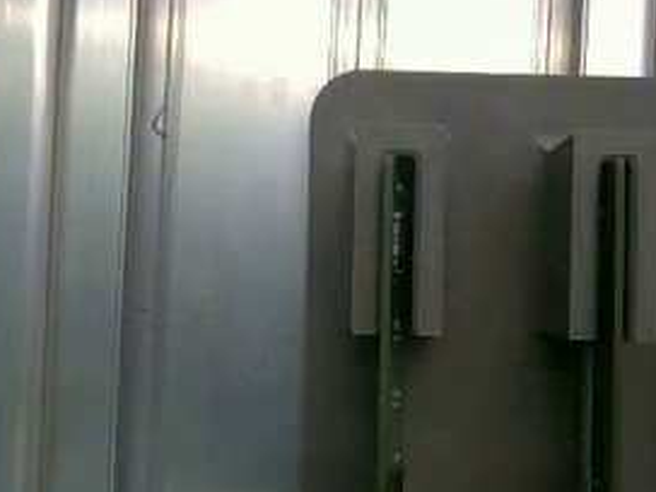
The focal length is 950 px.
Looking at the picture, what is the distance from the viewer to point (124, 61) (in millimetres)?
191

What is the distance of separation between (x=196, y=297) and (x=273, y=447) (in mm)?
33

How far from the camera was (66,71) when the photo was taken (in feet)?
0.629

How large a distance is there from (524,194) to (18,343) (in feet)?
0.338

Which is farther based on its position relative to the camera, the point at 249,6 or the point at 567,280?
the point at 249,6

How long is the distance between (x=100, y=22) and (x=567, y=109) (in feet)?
0.306

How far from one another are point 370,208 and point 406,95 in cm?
3.3

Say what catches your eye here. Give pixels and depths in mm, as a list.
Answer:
- grey holder plate (498, 432): 177 mm

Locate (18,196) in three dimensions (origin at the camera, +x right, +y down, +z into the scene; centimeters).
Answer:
(-6.1, -1.0, 19.0)

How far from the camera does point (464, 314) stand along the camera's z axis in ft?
0.588

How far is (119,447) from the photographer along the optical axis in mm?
187

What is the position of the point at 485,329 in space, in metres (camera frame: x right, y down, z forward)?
(0.030, 0.016, 0.179)

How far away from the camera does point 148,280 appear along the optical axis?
189 mm

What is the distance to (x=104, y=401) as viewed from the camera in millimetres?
187

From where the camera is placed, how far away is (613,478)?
0.161 meters

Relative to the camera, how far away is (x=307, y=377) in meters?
0.183
